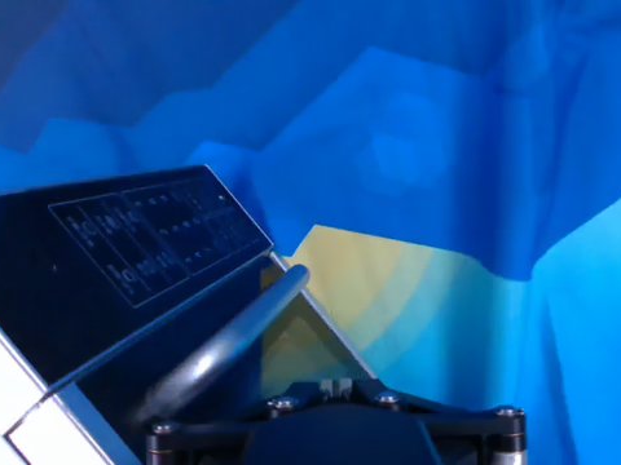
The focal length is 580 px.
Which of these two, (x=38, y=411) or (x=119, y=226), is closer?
(x=38, y=411)

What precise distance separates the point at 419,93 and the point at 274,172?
0.12 m

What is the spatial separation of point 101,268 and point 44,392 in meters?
0.07

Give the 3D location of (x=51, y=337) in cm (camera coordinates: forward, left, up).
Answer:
(20.8, 8.9, -3.6)

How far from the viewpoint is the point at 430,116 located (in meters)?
0.41

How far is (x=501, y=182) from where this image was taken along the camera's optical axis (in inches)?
15.63

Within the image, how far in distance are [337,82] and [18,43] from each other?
0.25 meters

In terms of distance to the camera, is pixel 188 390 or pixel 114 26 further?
pixel 114 26

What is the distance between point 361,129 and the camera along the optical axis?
420mm

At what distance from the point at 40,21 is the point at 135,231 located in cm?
25.8

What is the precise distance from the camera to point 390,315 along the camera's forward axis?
17.40 inches

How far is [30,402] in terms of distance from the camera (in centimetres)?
19.2

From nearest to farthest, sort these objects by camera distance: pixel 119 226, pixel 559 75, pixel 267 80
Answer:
pixel 119 226 → pixel 559 75 → pixel 267 80

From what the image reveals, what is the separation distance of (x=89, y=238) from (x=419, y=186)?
23.7 cm

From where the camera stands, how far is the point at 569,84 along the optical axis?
37.5 cm

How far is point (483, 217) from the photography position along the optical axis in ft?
1.35

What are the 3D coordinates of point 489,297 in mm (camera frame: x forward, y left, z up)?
(419, -130, -48)

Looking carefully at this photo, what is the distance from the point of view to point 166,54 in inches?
17.39

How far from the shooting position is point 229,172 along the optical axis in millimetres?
449

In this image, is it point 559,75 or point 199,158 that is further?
point 199,158

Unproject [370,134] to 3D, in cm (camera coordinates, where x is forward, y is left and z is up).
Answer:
(41.9, -4.3, 7.0)

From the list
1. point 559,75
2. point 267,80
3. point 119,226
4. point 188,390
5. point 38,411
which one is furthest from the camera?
point 267,80
